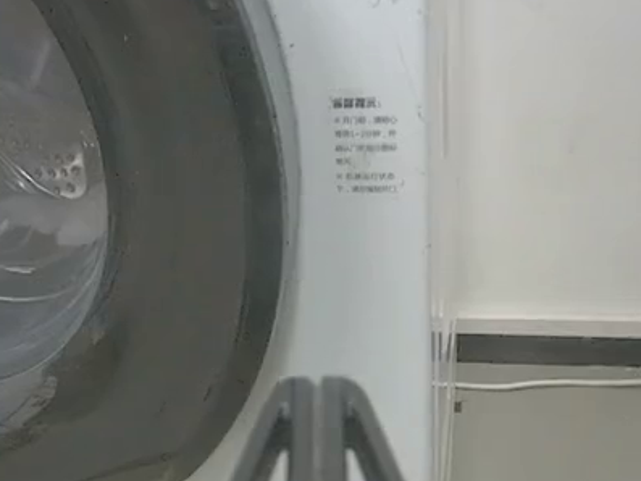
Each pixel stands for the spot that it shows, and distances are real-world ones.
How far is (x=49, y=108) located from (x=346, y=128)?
175 millimetres

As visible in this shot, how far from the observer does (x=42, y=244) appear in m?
0.492

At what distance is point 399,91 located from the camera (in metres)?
0.367

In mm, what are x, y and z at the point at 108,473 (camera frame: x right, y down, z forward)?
(-122, 134, 439)

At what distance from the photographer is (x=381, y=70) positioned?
365mm

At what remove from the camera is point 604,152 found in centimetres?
90.3

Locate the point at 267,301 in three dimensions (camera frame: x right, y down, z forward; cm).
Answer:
(-2.5, 2.8, 36.6)

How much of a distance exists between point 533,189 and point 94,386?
64.6 cm

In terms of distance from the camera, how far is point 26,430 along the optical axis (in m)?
0.447

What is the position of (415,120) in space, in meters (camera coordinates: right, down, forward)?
(0.042, -0.053, 0.370)

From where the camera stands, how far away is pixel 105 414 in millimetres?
423

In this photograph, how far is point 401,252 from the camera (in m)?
0.397

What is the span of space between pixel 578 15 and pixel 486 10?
0.306 feet

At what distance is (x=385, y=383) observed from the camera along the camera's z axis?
16.96 inches

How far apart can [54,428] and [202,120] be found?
0.213 meters

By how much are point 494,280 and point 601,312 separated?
0.443ft

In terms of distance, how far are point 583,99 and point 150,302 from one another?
64.4 centimetres

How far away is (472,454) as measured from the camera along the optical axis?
874 mm
